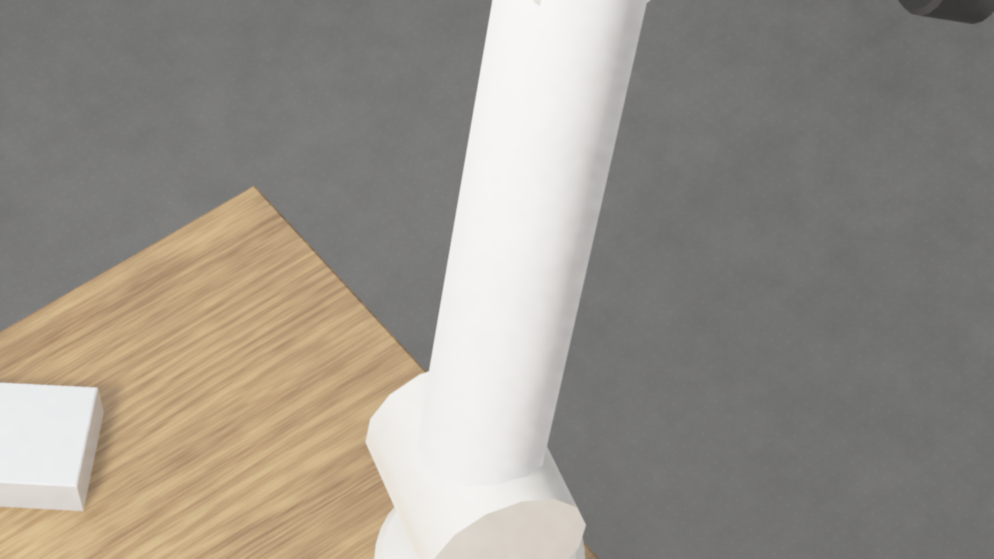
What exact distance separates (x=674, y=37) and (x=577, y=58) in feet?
4.883

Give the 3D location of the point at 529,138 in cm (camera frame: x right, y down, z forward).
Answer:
(1.3, -5.6, 114.7)

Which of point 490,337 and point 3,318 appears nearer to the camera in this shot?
point 490,337

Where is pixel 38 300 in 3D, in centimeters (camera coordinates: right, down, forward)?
(-38.4, 1.8, 243.1)

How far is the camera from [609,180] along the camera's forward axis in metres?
2.490

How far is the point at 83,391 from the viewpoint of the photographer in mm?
1486

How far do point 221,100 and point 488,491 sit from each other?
4.261 feet

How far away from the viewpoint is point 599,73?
1.122m

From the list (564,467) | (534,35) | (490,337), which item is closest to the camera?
(534,35)

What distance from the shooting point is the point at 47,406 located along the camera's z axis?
148.1cm

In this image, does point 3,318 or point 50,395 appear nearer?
point 50,395

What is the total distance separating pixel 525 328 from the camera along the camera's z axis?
1231 mm

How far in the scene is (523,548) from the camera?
1.337 meters

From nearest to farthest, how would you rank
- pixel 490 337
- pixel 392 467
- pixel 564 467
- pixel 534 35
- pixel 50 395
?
pixel 534 35, pixel 490 337, pixel 392 467, pixel 50 395, pixel 564 467

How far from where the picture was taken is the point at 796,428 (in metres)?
2.324

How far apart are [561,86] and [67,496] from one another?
1.485 feet

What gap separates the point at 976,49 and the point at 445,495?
4.469 ft

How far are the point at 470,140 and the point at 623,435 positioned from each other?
1.163m

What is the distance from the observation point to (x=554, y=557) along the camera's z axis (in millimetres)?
1354

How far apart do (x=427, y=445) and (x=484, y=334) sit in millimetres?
98

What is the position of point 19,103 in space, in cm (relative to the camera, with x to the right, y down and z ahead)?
(-42.2, -15.6, 256.8)

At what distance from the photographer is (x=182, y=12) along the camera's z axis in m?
2.629
